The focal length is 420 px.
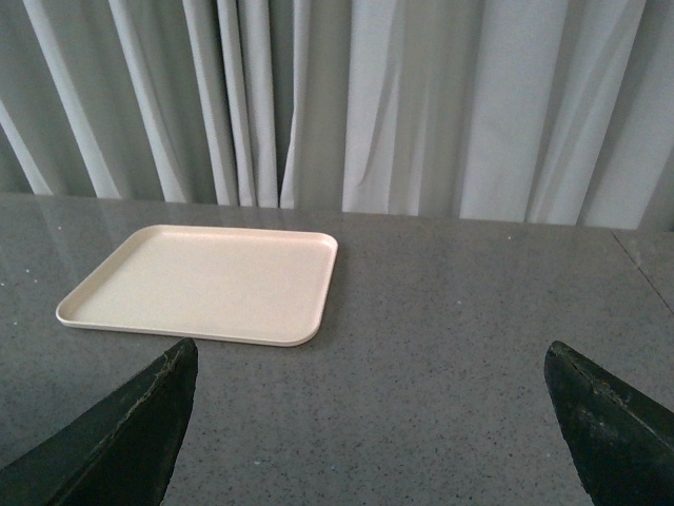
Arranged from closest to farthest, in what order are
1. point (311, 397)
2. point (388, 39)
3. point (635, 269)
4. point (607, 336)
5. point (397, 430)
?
point (397, 430) → point (311, 397) → point (607, 336) → point (388, 39) → point (635, 269)

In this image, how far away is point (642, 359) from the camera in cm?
41.4

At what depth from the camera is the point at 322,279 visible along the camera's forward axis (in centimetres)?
53.6

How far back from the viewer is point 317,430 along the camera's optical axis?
1.151 feet

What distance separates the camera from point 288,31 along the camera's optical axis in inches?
22.24

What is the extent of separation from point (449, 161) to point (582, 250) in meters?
0.23

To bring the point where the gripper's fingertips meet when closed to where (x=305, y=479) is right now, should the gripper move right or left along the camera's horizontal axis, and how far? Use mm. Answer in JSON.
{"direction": "left", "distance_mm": 32}

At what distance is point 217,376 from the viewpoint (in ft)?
1.31

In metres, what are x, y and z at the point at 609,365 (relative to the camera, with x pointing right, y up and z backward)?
(0.267, -0.105, -0.407)

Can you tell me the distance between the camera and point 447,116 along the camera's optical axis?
59.9cm

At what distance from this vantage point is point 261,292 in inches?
20.22

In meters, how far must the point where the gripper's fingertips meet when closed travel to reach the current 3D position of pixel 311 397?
0.30

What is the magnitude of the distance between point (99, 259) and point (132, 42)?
1.020ft

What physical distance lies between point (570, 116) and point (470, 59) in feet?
0.49

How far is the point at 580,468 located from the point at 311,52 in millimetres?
578

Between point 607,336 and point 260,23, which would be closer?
point 607,336

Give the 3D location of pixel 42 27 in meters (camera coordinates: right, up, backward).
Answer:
(-0.425, 0.331, -0.599)

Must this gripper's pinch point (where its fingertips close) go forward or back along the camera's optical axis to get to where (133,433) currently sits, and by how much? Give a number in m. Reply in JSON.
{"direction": "back", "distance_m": 0.028}

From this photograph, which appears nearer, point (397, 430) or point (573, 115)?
point (397, 430)

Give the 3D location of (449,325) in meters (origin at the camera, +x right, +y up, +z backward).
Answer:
(0.123, -0.074, -0.460)

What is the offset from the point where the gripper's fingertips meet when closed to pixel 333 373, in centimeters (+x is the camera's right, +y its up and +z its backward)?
(-1.2, -8.9, -30.3)

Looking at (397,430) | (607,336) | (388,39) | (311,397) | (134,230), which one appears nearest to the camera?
(397,430)

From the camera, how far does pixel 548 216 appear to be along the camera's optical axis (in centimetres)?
64.0

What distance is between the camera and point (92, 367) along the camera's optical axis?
41.3cm

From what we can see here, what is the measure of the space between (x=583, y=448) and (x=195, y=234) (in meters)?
0.61

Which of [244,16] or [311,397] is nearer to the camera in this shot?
[311,397]

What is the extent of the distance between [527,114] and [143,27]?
21.37 inches
